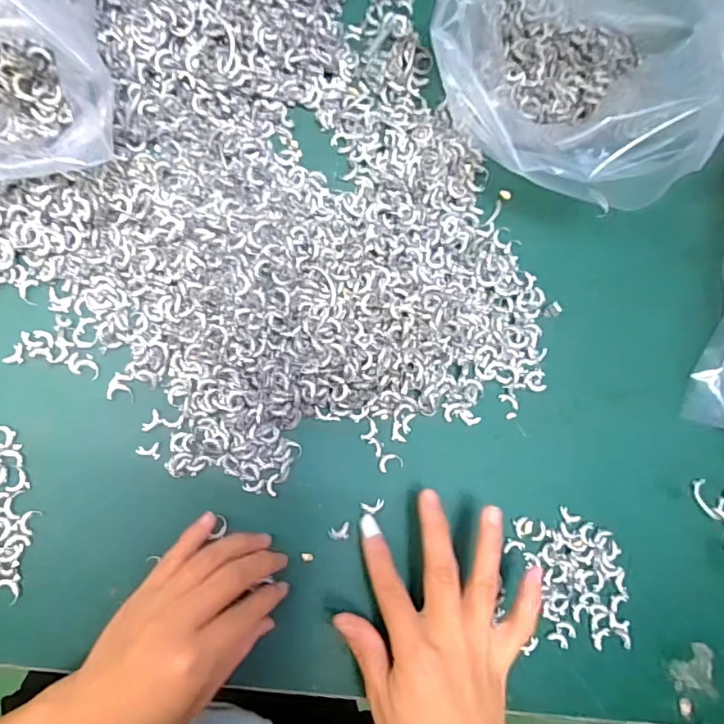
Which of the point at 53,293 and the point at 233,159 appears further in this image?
the point at 233,159

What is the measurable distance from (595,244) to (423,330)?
153 mm

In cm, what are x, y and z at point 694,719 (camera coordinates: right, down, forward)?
(20.9, 23.0, 33.7)

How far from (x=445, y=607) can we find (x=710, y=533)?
212 mm

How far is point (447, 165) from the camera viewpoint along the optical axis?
0.382m

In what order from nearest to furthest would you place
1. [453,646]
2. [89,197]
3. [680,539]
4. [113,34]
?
[453,646], [89,197], [113,34], [680,539]

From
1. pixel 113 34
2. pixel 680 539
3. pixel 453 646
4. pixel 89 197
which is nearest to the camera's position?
pixel 453 646

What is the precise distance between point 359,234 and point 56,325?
0.201m

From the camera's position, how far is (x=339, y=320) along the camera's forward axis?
0.335m

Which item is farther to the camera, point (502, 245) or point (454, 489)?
point (502, 245)

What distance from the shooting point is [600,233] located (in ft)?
1.344

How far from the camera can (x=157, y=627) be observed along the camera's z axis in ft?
0.732

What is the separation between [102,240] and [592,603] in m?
0.384

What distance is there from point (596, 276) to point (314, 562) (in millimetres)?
279

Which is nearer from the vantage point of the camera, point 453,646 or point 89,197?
point 453,646

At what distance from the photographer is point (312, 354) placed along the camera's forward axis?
319 mm

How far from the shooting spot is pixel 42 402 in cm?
28.3

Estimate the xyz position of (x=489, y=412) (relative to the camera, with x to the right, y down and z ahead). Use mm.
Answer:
(80, 36, 352)

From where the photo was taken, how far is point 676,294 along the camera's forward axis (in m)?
0.403

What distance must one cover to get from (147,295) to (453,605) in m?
0.257

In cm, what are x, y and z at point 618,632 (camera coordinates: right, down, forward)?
(16.0, 17.5, 33.6)

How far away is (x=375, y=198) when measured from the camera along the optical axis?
364 millimetres

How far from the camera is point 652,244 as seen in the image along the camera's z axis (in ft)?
1.361
